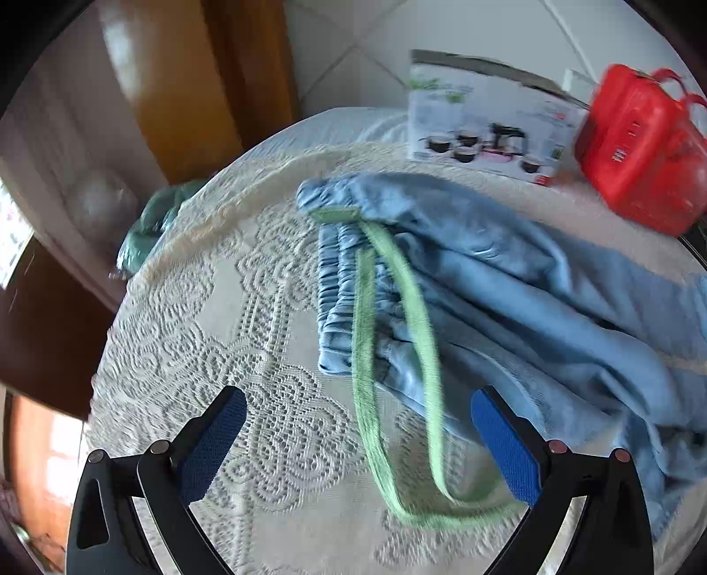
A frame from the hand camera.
Question: For this photo, is the point at (231, 166) or the point at (470, 322) closer to the camera? Answer in a sentence.
Answer: Out of the point at (231, 166) and the point at (470, 322), closest to the camera is the point at (470, 322).

Question: Please estimate how far the point at (509, 471) lies from the point at (332, 385). Answer in a sentence.
Answer: The distance separating the point at (509, 471) and the point at (332, 385) is roughly 0.131 meters.

Question: Give the depth of the point at (364, 348) relative to the camera. Answer in a sentence.
Answer: In camera coordinates, the point at (364, 348) has a depth of 0.164 meters.

Question: Along the camera's viewing axis, how much farther is the point at (564, 166) than the point at (251, 444)? Answer in a sentence.
Answer: Along the viewing axis, the point at (564, 166) lies beyond the point at (251, 444) by 0.126 meters.

Question: The point at (470, 322) from the point at (231, 166), distance? Answer in a sentence.
Answer: The point at (231, 166) lies at a distance from the point at (470, 322) of about 0.371 meters.

